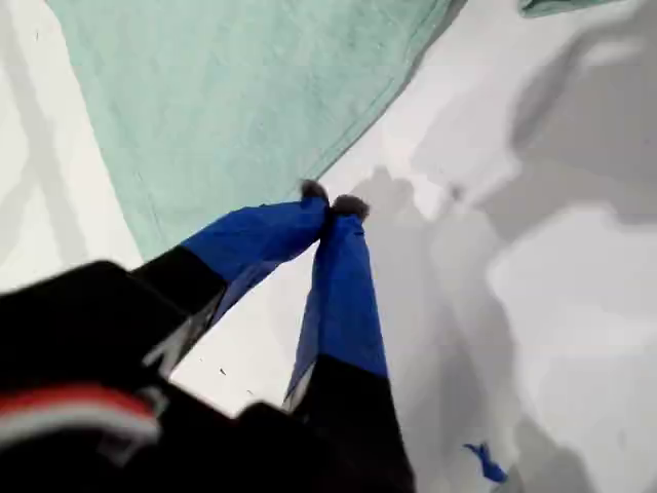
Between the spot at column 464, row 355 and the spot at column 647, row 236, the one that comes first in depth is the spot at column 647, row 236.
The spot at column 440, row 207 sits 161 mm from the camera.
The camera sees the spot at column 439, row 25 at a depth of 152 mm.
From the lens, the spot at column 391, row 160 is about 170 mm away.
The camera sees the spot at column 458, row 233 at a depth of 158 mm.
